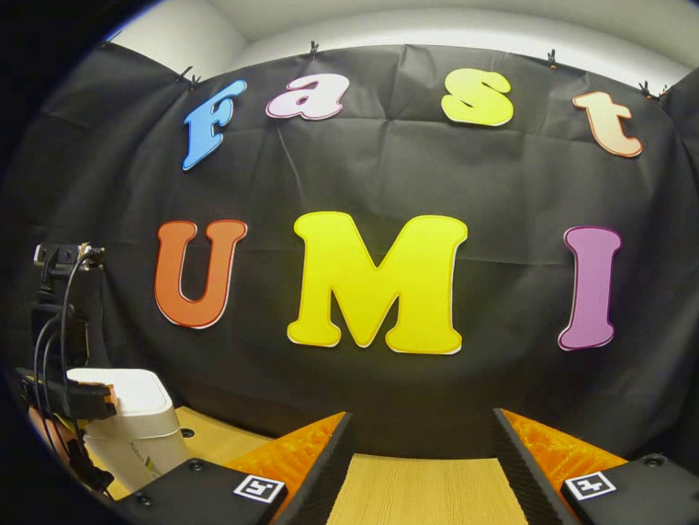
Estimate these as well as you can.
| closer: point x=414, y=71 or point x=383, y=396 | point x=383, y=396 |
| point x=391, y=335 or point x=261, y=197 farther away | point x=261, y=197 |
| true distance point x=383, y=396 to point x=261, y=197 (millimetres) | 571 |
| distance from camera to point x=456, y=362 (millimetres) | 510 |
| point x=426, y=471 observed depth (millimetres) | 506 |
